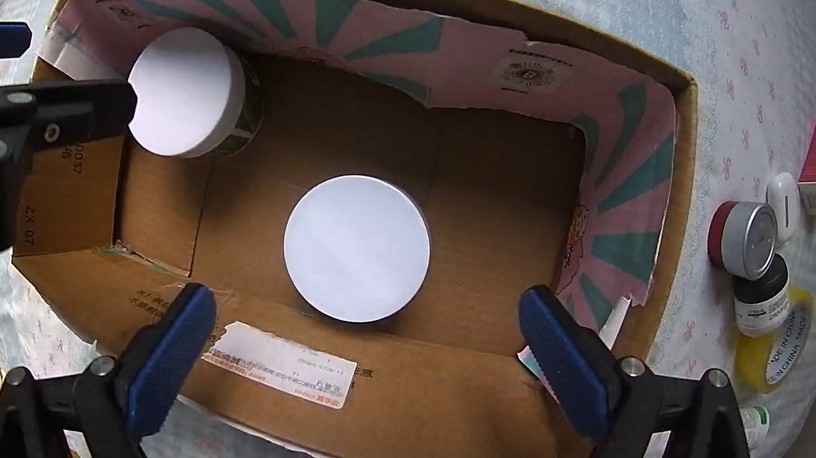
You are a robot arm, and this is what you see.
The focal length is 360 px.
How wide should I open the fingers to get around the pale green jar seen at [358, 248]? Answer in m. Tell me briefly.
Just about 0.068m.
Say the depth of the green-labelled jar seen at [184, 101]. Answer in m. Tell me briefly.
Roughly 0.162m.
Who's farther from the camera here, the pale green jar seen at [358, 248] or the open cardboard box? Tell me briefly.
The pale green jar is more distant.
